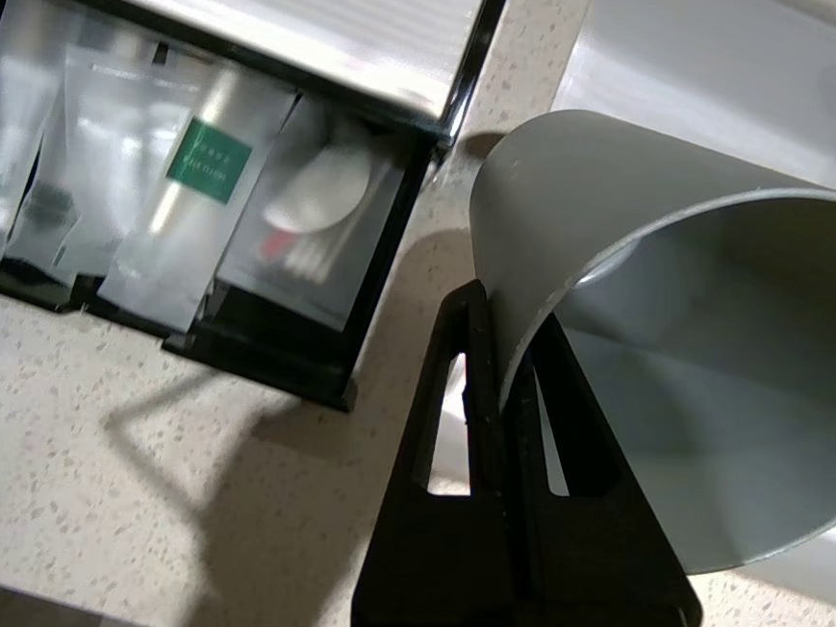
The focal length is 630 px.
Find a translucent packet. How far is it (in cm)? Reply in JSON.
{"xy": [315, 206], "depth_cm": 29.4}
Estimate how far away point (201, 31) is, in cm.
24.5
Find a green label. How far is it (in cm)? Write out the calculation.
Location: (208, 161)
Opposite edges: (195, 190), (223, 132)
Size in pixels = √((223 - 195)² + (190 - 132)²) = 64 px
True size ≈ 2.8 cm
Depth = focal length × true size / size in pixels = 630 × 2.8 / 64 = 27.6 cm
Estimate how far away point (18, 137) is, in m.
0.27
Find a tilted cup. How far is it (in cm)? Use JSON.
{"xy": [738, 365], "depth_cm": 16.4}
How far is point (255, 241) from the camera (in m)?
0.29
